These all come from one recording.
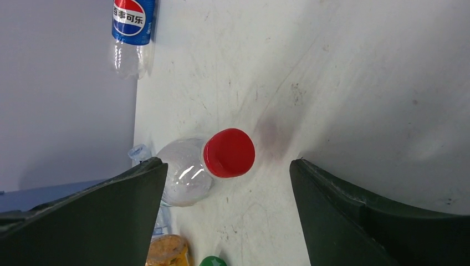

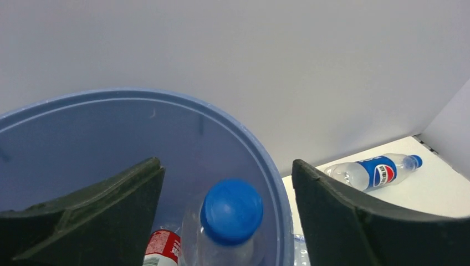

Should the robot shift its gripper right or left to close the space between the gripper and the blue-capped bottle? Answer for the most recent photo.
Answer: Right
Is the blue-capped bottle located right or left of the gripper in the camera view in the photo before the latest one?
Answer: Left
